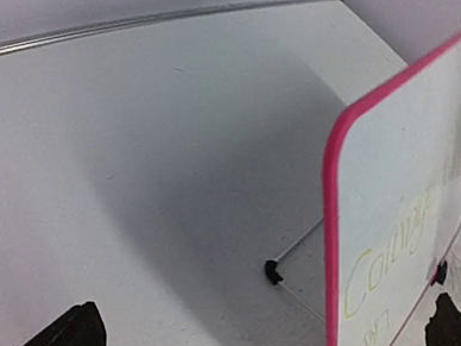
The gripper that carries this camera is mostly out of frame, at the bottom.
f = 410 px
Q: How far ahead of your fingertips is the whiteboard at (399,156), counting only the way the gripper faces, in inches?
A: 5.8 inches.
Q: Which side would I find the whiteboard on relative to my fingers, left or right?
A: Right.
